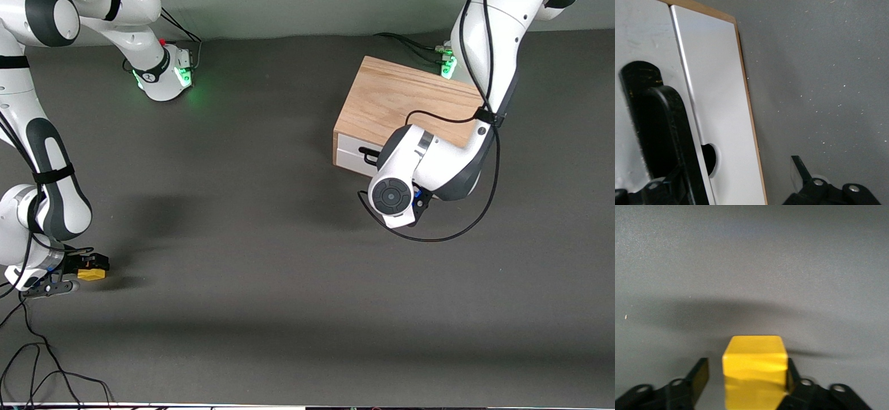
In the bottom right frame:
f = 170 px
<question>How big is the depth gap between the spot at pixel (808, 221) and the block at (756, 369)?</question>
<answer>0.029 m</answer>
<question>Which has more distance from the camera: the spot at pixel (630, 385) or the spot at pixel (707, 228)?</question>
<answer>the spot at pixel (630, 385)</answer>
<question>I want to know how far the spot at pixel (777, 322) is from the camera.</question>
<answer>0.168 m</answer>
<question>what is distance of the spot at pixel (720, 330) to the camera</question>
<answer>0.171 m</answer>
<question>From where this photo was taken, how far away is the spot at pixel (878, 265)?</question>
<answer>0.157 m</answer>
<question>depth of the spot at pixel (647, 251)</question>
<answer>0.162 m</answer>
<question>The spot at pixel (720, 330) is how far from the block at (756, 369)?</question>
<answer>0.062 m</answer>
